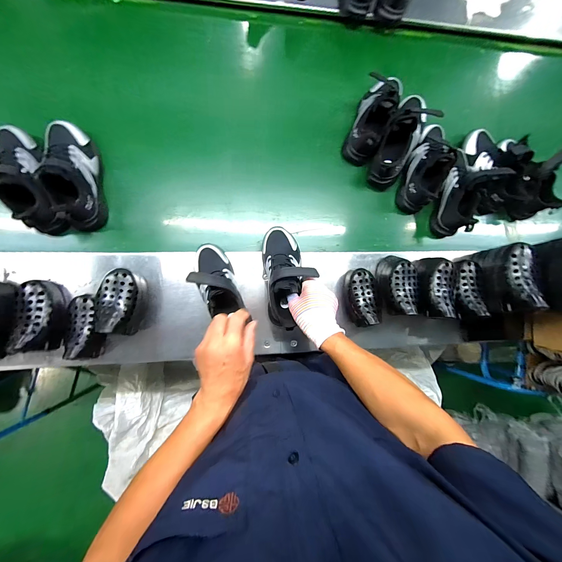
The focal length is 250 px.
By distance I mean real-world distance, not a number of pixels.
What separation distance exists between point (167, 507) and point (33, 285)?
500mm

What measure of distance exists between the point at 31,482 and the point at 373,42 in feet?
7.471

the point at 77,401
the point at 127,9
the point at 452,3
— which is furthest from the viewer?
the point at 77,401

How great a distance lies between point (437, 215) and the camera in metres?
0.644

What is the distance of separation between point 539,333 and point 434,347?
0.385 m

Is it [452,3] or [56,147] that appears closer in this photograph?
[56,147]

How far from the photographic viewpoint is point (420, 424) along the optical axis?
0.325 m

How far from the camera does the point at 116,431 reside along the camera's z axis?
98.1 centimetres

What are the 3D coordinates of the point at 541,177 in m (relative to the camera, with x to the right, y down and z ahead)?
(0.615, -0.245, 0.597)

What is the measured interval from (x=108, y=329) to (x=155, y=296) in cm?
12.9

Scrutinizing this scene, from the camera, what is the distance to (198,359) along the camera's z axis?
1.239 ft

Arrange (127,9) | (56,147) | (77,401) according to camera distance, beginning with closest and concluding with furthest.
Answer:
(56,147) → (127,9) → (77,401)

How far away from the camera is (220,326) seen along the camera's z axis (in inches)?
15.10

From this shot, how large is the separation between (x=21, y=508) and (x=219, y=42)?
2138mm

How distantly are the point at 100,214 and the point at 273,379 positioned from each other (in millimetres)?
507

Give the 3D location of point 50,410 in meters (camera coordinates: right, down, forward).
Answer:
(-1.099, 0.619, 1.206)

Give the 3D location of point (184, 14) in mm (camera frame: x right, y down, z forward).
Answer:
(-219, -604, 574)

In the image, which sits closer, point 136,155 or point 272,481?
point 272,481

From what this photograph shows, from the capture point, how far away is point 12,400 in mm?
1203

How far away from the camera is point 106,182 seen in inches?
22.10

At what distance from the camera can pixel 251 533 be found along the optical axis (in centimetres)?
19.3

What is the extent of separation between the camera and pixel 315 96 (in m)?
0.621
